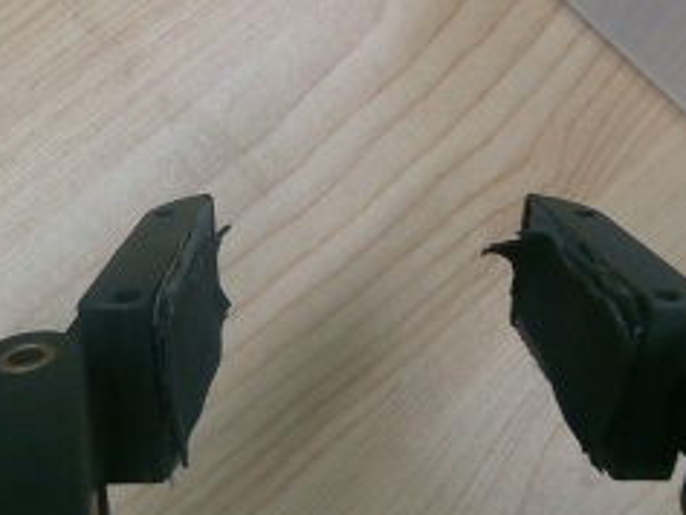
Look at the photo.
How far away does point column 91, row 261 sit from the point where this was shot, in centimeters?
14.8 centimeters

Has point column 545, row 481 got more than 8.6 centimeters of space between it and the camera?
yes

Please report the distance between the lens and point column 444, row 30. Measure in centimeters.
16.6 centimeters

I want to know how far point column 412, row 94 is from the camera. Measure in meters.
0.161 meters

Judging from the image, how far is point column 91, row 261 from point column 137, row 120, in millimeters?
37 millimeters

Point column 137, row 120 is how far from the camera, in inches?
6.1 inches

